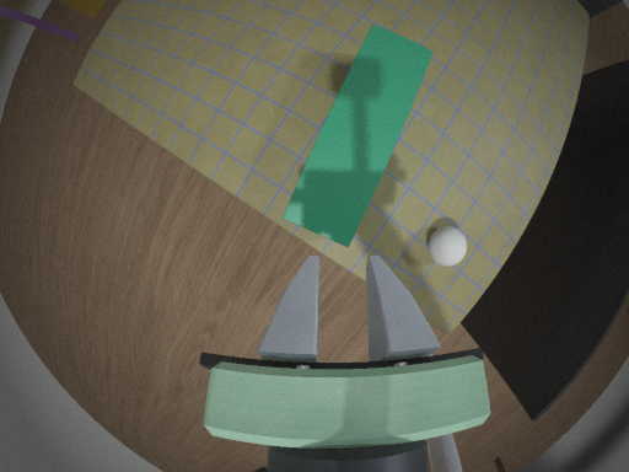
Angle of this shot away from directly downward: 13 degrees
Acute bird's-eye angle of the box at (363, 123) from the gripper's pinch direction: 66 degrees
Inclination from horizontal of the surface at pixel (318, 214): 0 degrees
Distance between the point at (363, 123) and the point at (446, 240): 18.0 cm
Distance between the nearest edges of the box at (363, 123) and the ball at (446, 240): 11.0 cm
